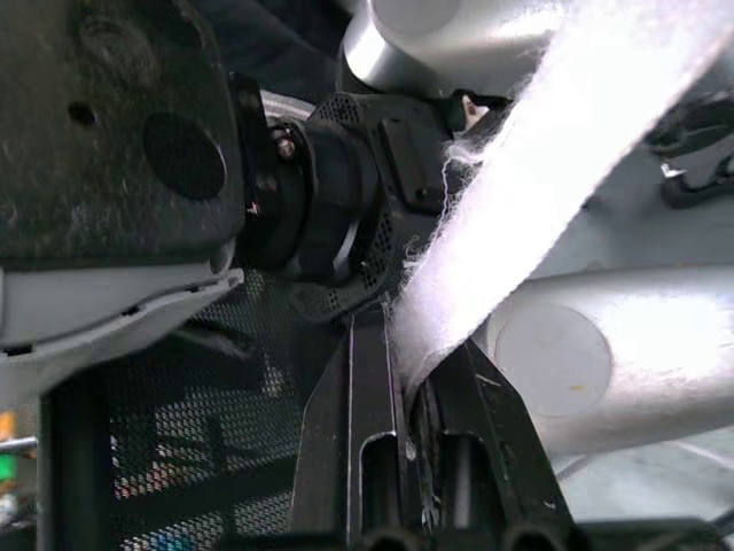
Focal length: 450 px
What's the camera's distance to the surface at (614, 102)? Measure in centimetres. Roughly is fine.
7 cm
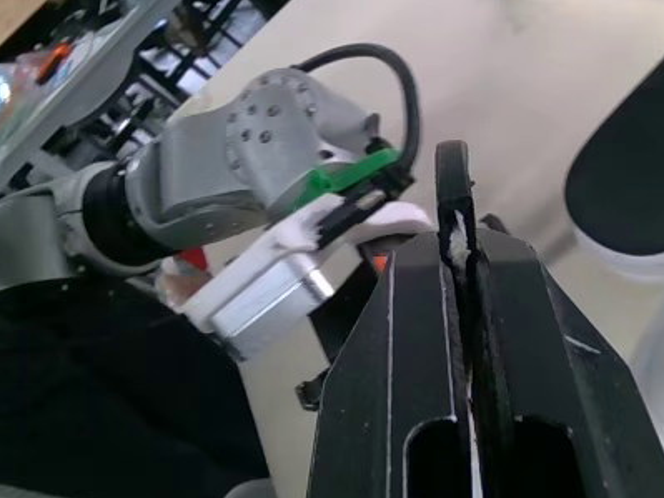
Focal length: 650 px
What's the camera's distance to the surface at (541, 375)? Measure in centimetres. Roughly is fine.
6 cm
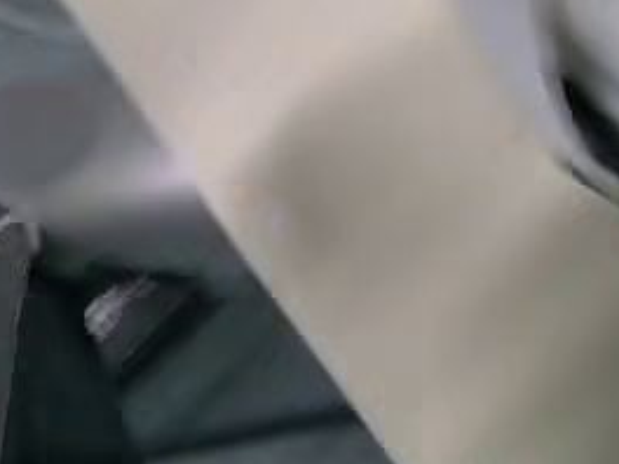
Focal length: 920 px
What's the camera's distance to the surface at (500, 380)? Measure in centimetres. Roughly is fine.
16 cm
